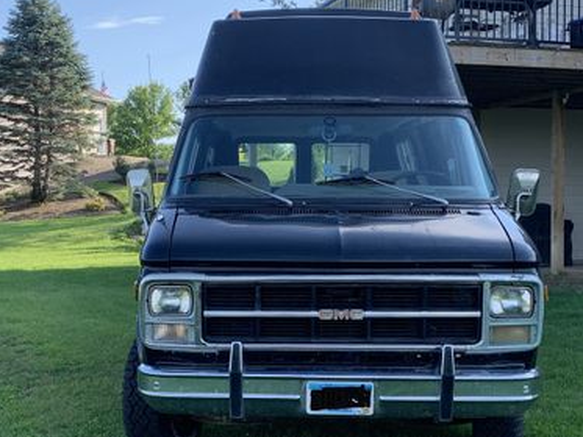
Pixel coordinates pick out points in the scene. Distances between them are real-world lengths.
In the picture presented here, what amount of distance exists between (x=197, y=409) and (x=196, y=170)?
154 centimetres

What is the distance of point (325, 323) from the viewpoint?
366 centimetres

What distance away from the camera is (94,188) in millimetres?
33128

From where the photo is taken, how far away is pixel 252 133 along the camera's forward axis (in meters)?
4.78

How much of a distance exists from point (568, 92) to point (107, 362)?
382 inches

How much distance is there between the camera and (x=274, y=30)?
5237 mm

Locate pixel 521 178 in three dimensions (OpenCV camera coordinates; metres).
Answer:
(1.30, -0.22, 4.52)

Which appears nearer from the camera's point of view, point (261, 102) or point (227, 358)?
point (227, 358)

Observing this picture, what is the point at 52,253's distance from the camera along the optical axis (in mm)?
17968

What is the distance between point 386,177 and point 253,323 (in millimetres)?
1353

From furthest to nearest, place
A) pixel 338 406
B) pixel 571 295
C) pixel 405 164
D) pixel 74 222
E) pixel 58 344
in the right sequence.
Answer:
pixel 74 222, pixel 571 295, pixel 58 344, pixel 405 164, pixel 338 406

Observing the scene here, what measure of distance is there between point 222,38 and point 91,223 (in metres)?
20.2

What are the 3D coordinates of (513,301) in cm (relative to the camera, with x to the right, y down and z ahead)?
(102, 39, 367)

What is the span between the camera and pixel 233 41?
5.20 meters

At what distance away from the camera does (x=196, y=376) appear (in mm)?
3615

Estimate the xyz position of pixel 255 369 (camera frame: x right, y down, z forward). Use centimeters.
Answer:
(-17, 70, 363)

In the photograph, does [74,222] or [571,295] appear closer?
[571,295]

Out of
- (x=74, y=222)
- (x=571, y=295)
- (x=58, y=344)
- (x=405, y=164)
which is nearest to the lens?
(x=405, y=164)

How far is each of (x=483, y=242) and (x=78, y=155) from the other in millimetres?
28415

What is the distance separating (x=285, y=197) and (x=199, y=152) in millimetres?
719

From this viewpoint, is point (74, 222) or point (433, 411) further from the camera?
point (74, 222)

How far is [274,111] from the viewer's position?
483 cm

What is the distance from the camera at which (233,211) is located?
4.14 meters
